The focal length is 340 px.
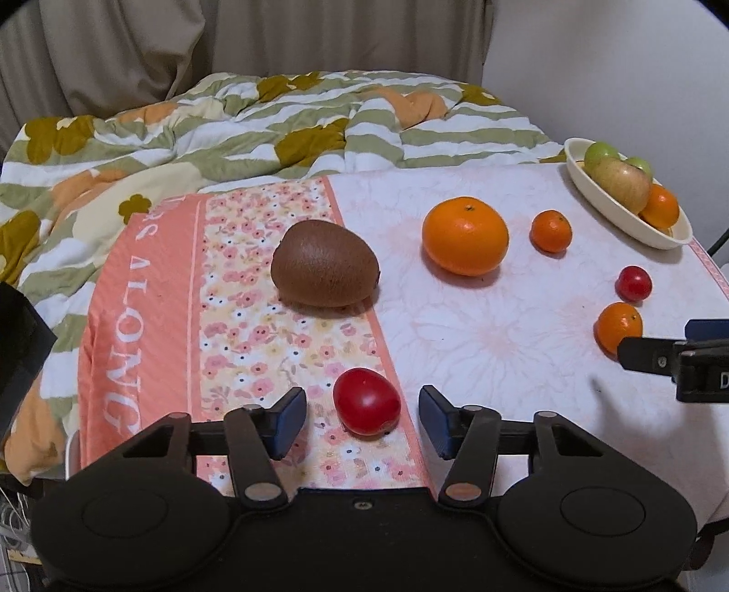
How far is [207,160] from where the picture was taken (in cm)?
57.8

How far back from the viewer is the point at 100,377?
0.149 m

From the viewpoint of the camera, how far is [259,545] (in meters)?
0.046

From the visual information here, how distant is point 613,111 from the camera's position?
63.7 cm

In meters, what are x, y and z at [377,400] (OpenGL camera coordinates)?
(0.006, -0.038, -0.152)

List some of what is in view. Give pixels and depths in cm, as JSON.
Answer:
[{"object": "tomato", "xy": [367, 401], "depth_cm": 15.1}]

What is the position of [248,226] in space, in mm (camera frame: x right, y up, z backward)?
(-88, 70, -244)

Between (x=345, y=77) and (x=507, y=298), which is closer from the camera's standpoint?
(x=507, y=298)

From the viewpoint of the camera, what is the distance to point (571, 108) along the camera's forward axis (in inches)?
30.85

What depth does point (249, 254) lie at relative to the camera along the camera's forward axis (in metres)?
0.227

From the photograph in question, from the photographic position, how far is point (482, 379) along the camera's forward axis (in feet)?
0.600

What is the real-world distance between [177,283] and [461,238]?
0.188 meters

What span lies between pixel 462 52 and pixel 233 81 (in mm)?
944

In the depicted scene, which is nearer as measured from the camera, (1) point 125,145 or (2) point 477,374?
(2) point 477,374

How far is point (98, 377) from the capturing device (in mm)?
147

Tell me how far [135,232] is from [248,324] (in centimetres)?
14.4

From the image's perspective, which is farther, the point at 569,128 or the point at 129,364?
the point at 569,128

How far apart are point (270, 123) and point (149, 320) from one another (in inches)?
28.21
